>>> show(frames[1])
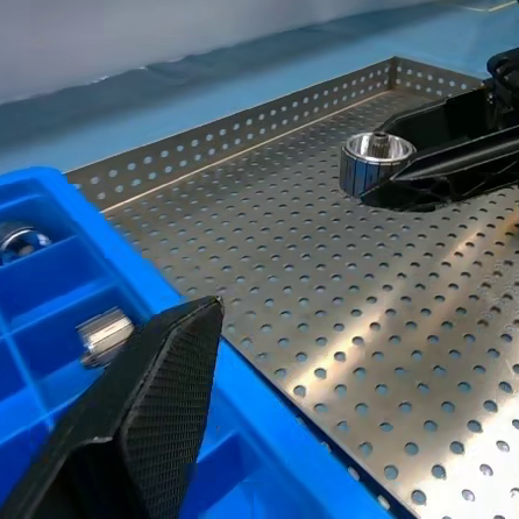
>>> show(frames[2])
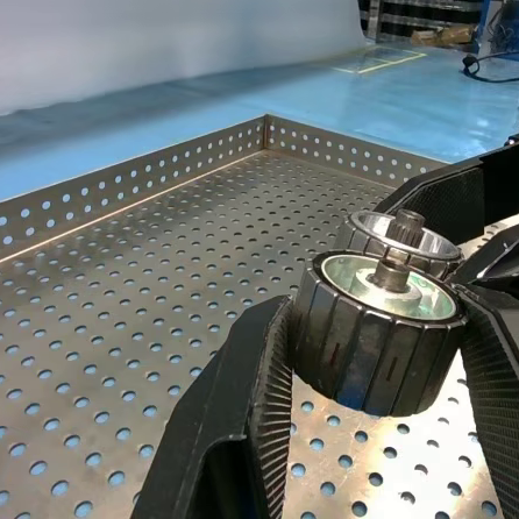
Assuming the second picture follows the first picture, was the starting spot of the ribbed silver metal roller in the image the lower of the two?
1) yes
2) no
2)
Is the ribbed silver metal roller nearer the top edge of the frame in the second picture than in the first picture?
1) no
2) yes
1)
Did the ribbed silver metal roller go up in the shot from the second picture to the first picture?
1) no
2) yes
2)
